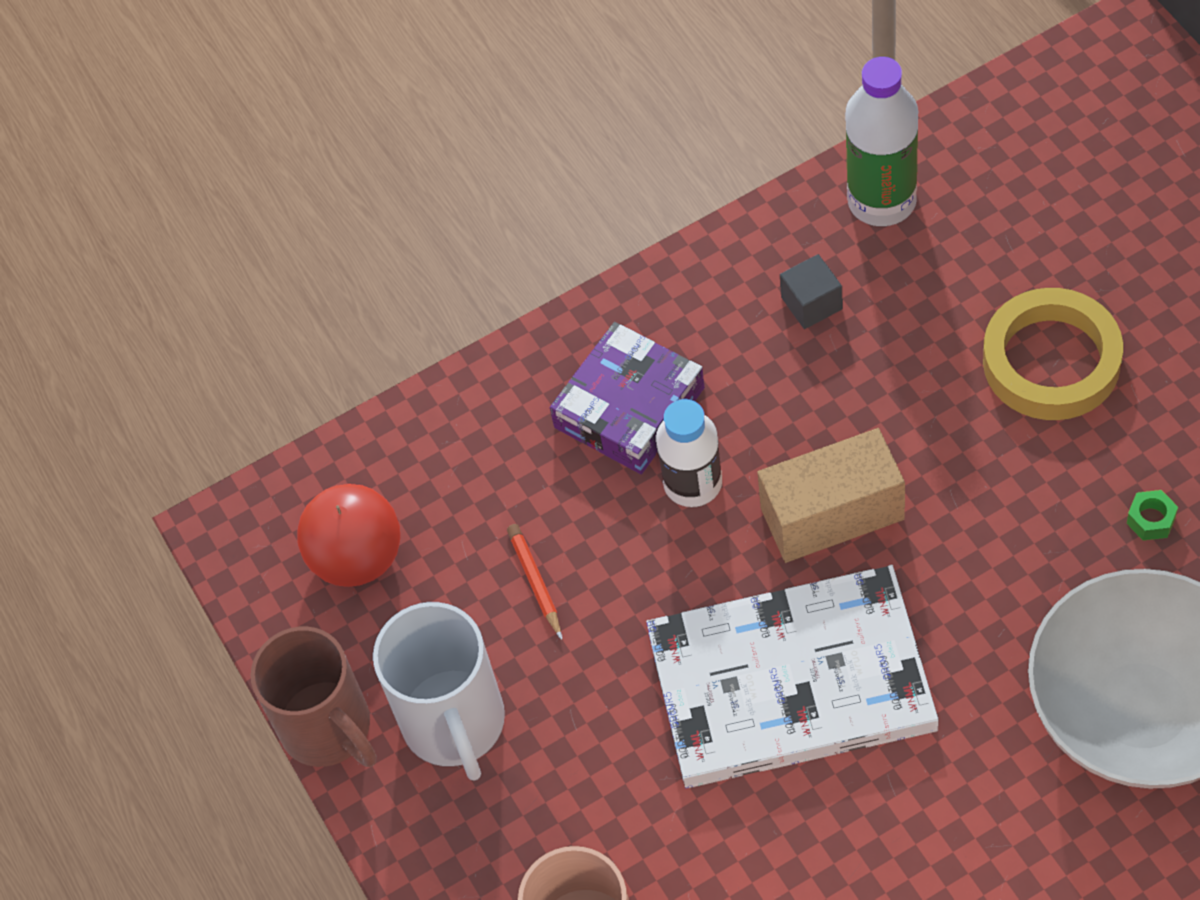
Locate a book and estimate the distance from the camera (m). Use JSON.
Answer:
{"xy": [791, 676], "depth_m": 1.839}

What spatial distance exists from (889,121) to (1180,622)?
0.44 metres

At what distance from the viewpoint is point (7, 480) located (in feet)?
10.07

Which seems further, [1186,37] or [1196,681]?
[1186,37]

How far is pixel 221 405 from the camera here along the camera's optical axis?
309.4 centimetres

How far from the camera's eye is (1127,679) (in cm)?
182.9

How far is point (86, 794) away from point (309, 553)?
3.532ft

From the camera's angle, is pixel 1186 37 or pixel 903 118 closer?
pixel 903 118

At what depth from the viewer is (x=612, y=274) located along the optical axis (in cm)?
205.2

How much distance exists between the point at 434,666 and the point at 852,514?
1.089 ft

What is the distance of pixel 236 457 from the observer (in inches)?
120.26

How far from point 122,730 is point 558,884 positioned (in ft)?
4.05

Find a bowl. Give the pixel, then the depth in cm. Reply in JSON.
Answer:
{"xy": [1124, 677], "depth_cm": 183.0}

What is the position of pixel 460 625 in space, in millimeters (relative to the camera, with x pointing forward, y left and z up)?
(1806, 100, -126)

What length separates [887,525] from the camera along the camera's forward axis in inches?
75.32

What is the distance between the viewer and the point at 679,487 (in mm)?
1915

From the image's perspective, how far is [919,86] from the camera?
322.8 cm

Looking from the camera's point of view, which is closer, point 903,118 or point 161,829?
point 903,118

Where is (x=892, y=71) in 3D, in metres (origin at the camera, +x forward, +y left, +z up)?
(1.920, -0.223, 0.289)
